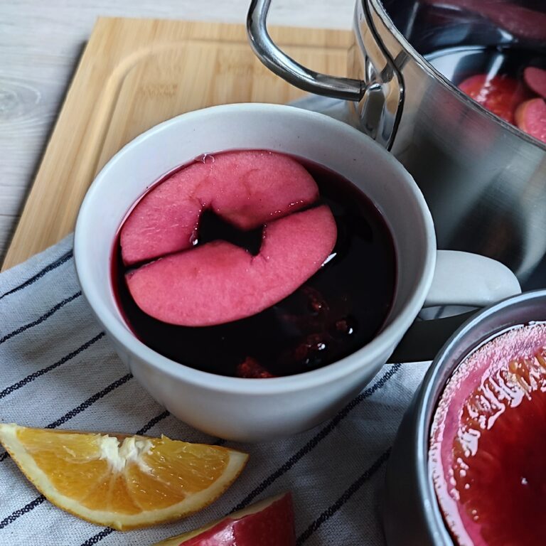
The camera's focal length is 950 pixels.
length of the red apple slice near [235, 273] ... 0.061 m.
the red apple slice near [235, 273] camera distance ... 0.276 m.
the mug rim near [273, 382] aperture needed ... 0.094 m.
